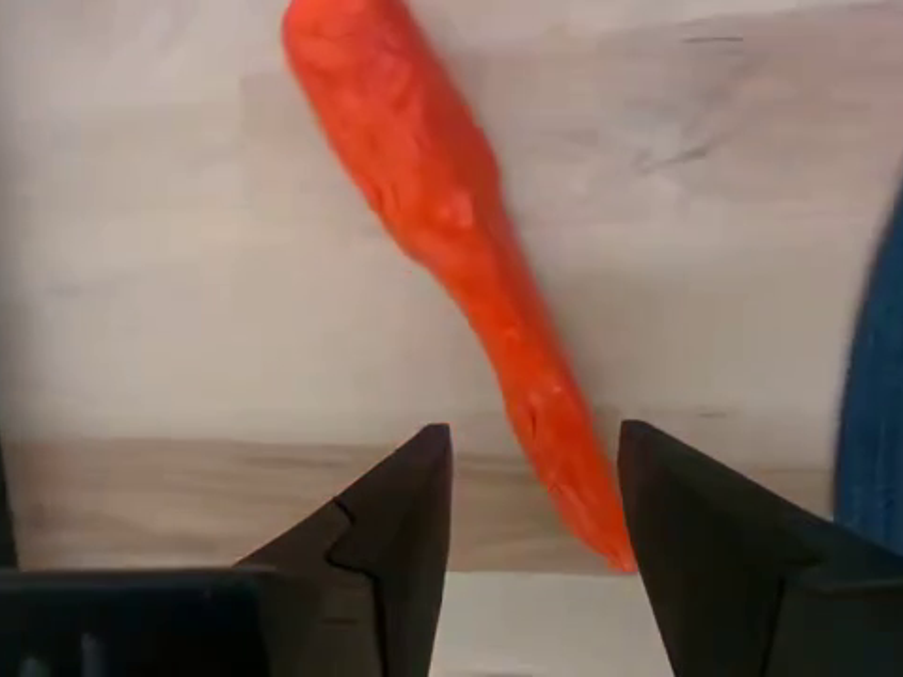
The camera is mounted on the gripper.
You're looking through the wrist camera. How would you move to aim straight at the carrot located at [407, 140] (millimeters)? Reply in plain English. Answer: I'd say 26 millimeters to the left and 52 millimeters up.
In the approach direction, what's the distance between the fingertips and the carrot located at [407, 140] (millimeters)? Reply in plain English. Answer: Estimated 50 millimeters.
